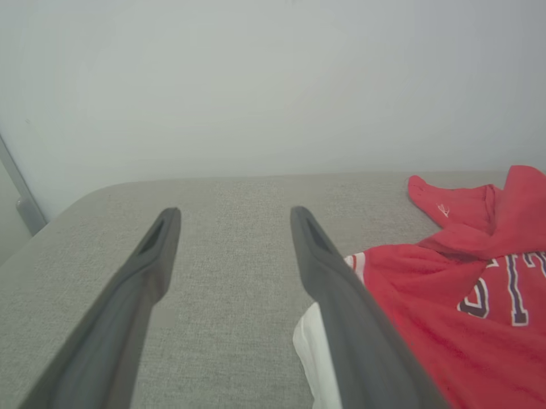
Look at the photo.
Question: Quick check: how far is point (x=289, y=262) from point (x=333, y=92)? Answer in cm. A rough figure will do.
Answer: 39 centimetres

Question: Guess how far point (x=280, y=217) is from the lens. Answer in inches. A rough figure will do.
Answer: 14 inches

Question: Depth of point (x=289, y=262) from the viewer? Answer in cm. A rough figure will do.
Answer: 28 centimetres

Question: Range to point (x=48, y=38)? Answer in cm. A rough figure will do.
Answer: 48 centimetres

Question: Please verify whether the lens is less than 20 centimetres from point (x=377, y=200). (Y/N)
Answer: N

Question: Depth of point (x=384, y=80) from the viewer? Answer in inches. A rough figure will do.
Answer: 21 inches

